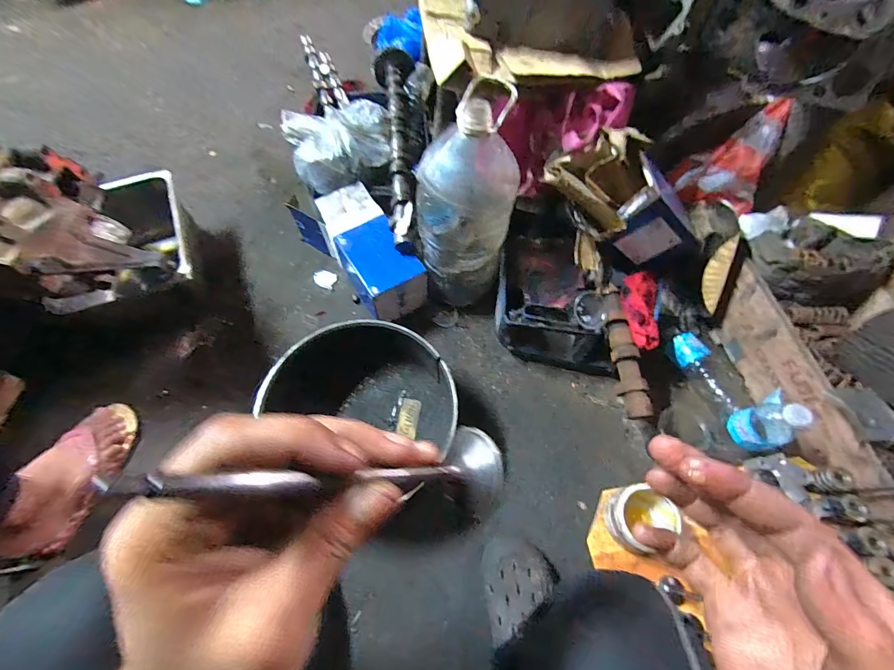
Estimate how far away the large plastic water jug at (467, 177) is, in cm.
70.1
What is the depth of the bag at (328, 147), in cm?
84.8
